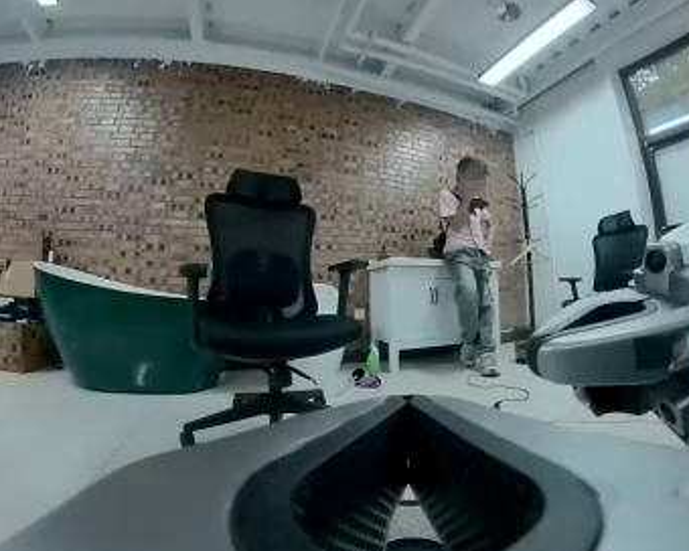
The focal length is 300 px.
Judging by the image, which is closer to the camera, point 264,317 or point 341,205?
point 264,317

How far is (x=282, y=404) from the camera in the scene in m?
1.111

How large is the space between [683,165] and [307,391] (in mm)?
3235

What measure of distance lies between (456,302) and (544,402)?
897mm

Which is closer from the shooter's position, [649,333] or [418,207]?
[649,333]

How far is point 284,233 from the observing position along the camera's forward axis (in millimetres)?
1444

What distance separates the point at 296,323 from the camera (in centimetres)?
109.6

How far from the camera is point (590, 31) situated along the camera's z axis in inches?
69.15

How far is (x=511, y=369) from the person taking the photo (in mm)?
1834

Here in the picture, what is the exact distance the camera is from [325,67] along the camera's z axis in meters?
2.477

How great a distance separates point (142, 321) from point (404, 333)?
5.171 ft

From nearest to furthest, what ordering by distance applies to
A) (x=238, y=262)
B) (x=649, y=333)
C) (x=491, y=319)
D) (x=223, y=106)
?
1. (x=649, y=333)
2. (x=238, y=262)
3. (x=491, y=319)
4. (x=223, y=106)

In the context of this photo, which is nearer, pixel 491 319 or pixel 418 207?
pixel 491 319

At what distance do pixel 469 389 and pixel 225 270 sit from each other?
1.364m

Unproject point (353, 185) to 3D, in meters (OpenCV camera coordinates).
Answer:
(0.064, -0.767, 2.549)

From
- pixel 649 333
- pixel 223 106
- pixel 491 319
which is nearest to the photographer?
pixel 649 333

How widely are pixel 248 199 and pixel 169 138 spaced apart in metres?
1.403

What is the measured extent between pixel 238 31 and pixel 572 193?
11.633 ft

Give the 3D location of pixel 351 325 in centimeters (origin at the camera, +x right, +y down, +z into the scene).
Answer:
(2.1, 16.5, 102.2)

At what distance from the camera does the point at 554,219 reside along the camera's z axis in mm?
2565

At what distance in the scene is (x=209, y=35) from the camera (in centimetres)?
237.3

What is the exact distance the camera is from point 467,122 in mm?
2961

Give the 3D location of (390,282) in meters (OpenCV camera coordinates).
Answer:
(0.313, 0.051, 2.113)
